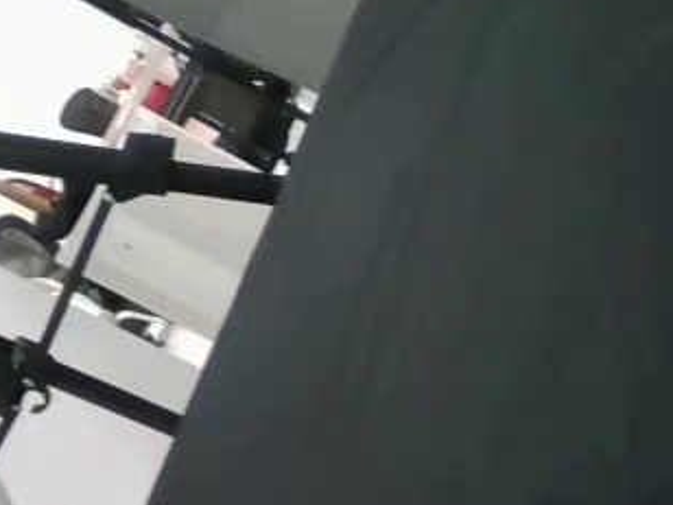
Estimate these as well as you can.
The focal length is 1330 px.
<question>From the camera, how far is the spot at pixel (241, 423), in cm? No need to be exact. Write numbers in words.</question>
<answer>fifty-three centimetres</answer>
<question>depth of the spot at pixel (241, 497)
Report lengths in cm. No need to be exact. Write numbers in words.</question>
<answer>forty-seven centimetres</answer>
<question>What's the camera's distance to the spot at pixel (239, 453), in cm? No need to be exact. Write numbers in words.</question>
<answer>fifty centimetres</answer>
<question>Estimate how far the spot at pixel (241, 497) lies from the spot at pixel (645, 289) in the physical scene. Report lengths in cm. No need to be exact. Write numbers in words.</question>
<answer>twenty-four centimetres</answer>
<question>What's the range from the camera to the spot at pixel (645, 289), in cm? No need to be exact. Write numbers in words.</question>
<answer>twenty-six centimetres</answer>
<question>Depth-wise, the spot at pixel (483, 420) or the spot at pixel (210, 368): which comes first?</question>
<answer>the spot at pixel (483, 420)</answer>
